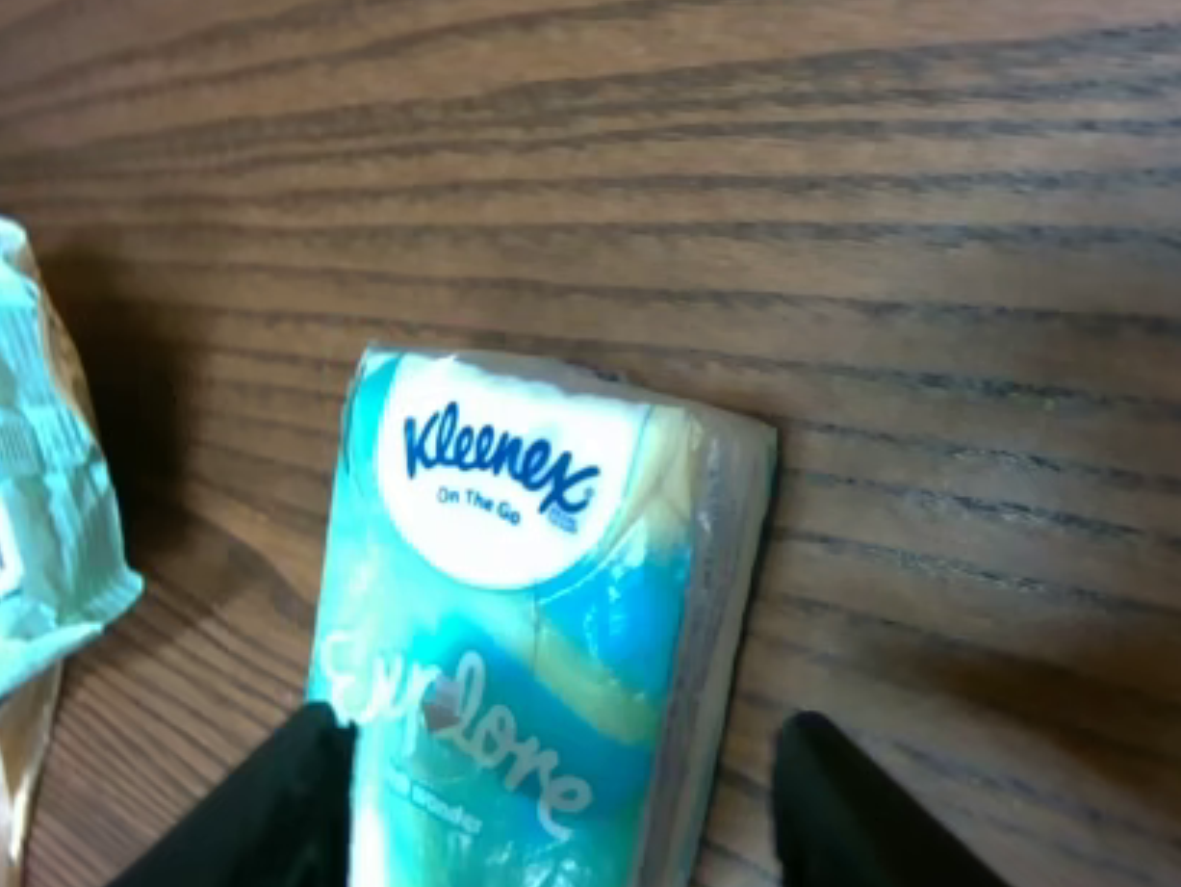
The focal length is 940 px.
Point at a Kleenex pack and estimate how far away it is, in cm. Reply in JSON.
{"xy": [550, 492], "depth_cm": 10.5}
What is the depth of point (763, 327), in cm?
12.3
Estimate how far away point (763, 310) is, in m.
0.123
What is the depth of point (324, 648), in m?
0.121
